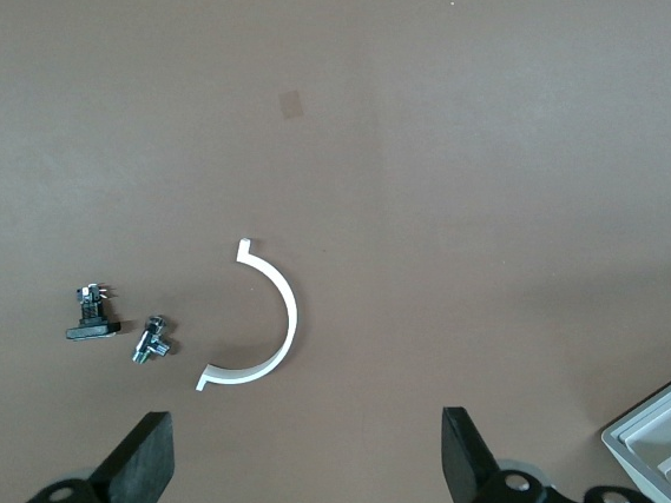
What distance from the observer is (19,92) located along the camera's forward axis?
0.536 meters

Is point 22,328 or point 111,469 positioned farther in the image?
point 22,328

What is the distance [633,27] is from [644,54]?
0.033 meters

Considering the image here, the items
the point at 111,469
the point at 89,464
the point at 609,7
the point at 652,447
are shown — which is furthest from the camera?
the point at 89,464

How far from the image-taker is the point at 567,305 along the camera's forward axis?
55.7cm

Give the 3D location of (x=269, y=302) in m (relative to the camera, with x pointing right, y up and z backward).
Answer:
(-0.081, -0.062, -0.565)

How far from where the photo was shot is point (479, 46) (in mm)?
519

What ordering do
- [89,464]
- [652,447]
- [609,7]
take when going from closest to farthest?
[609,7] < [652,447] < [89,464]

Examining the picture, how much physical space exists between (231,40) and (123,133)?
0.169 meters

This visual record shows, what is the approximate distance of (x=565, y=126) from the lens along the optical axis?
20.82 inches

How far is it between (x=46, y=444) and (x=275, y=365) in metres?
0.324

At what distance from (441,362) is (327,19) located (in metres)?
0.432

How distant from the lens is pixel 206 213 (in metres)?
0.552

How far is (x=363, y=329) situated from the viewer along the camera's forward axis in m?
0.567

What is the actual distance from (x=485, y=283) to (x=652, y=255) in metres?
0.205

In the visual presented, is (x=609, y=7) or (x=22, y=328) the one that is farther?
(x=22, y=328)

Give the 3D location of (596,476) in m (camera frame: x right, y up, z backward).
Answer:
(0.338, -0.292, -0.587)

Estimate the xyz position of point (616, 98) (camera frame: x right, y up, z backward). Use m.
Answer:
(0.326, 0.178, -0.523)

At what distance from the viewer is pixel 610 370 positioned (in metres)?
0.568

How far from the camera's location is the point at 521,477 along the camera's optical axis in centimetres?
10.5

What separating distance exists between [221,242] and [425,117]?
28.5cm

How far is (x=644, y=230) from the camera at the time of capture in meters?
0.543
